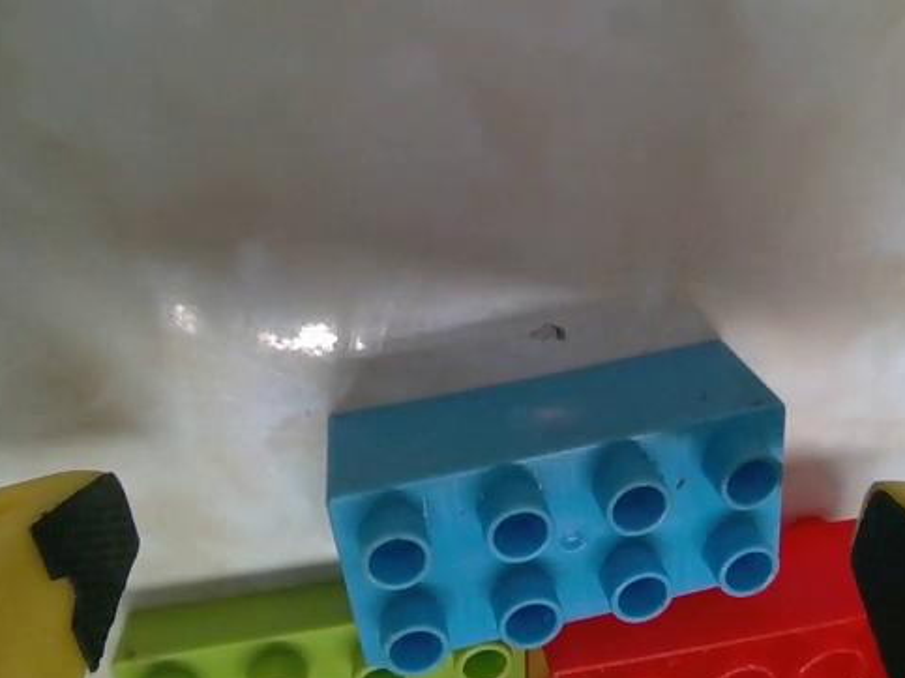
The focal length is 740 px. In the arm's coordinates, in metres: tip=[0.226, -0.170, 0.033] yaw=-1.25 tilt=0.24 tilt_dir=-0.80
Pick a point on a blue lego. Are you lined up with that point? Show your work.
Blue lego: at (510, 510)
Spot straight below the gripper: (484, 494)
Error right in the image ~ 0.002 m
Error up in the image ~ 0.000 m
Image right, in the arm's axes = (cos(yaw), sin(yaw)) = (cos(-1.25), sin(-1.25)) = (0.315, -0.949)
Image up, in the arm's axes = (-sin(yaw), cos(yaw)) = (0.949, 0.315)
Move = error right * image right + error up * image up = 0.002 * (0.315, -0.949) + 0.000 * (0.949, 0.315) = (0.001, -0.002) m
Target = tip + move = (0.226, -0.170) + (0.001, -0.002) = (0.227, -0.172) m
Distance to move = sqrt(0.001**2 + (-0.002)**2) = 0.002 m
Lined up (within 0.02 m)? 0.002 < 0.02, so yes
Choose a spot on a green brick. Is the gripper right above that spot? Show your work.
Green brick: at (281, 639)
Spot straight below the gripper: (484, 494)
Error right in the image ~ -0.030 m
Error up in the image ~ -0.032 m
Image right, in the arm's axes = (cos(yaw), sin(yaw)) = (cos(-1.25), sin(-1.25)) = (0.315, -0.949)
Image up, in the arm's axes = (-sin(yaw), cos(yaw)) = (0.949, 0.315)
Move = error right * image right + error up * image up = -0.030 * (0.315, -0.949) + (-0.032) * (0.949, 0.315) = (-0.040, 0.018) m
Target = tip + move = (0.226, -0.170) + (-0.040, 0.018) = (0.186, -0.152) m
Distance to move = sqrt((-0.040)**2 + 0.018**2) = 0.044 m
Lined up (within 0.02 m)? 0.044 >= 0.02, so no
